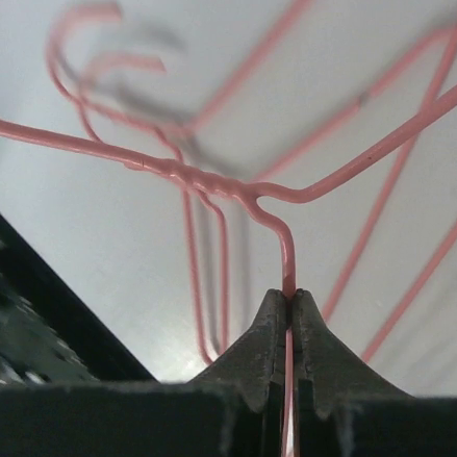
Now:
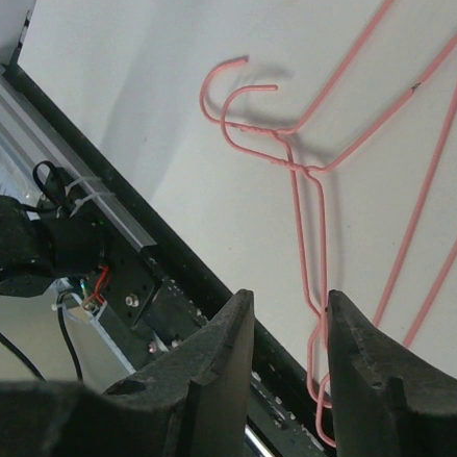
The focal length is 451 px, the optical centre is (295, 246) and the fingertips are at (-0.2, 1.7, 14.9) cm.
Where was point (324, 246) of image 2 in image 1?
[225, 289]
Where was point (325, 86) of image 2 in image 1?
[235, 74]
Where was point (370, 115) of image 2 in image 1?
[297, 127]
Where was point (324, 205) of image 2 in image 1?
[227, 240]
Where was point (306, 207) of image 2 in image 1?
[202, 238]
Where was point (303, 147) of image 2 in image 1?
[201, 156]
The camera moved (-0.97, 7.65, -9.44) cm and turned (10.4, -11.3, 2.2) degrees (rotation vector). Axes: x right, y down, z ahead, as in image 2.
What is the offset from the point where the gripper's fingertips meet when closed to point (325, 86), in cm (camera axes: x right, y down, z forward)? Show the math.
In image 1: (235, 74)
Lens distortion: small
Without the rotation = (235, 74) rotated by (-10.4, 11.3, -2.2) degrees = (321, 164)
Shift in y = 164 - 86 = 78 px
Pixels from centre = 164 - 246 = -82 px
Depth = (focal length * move down - pixels from centre * move ahead) / shift = (451 * 7.65 - (-82) * (-9.44)) / 78 = (3450.15 - 774.08) / 78 = 2676.07 / 78 = 34.3 cm
Right of the camera = (x - centre x) * depth / focal length = (325 - 295) * 34.3 / 451 = 2.3 cm
Down from the camera = (y - centre y) * depth / focal length = (86 - 246) * 34.3 / 451 = -12.2 cm
From the fingertips = (right, down, depth) - fingertips = (2.3, -12.2, 34.3) - (-0.2, 1.7, 14.9) = (2.5, -13.9, 19.4) cm
Would the fingertips close on that exact spot? no
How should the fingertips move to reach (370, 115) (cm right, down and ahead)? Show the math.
In image 1: (297, 127)
Lens distortion: small
Without the rotation = (297, 127) rotated by (-10.4, 11.3, -2.2) degrees = (383, 209)
Shift in y = 209 - 115 = 94 px
Pixels from centre = 209 - 246 = -37 px
Depth = (focal length * move down - pixels from centre * move ahead) / shift = (451 * 7.65 - (-37) * (-9.44)) / 94 = (3450.15 - 349.28) / 94 = 3100.87 / 94 = 33.0 cm
Right of the camera = (x - centre x) * depth / focal length = (370 - 295) * 33.0 / 451 = 5.5 cm
Down from the camera = (y - centre y) * depth / focal length = (115 - 246) * 33.0 / 451 = -9.6 cm
From the fingertips = (right, down, depth) - fingertips = (5.5, -9.6, 33.0) - (-0.2, 1.7, 14.9) = (5.7, -11.3, 18.1) cm
Would the fingertips close on that exact spot? no
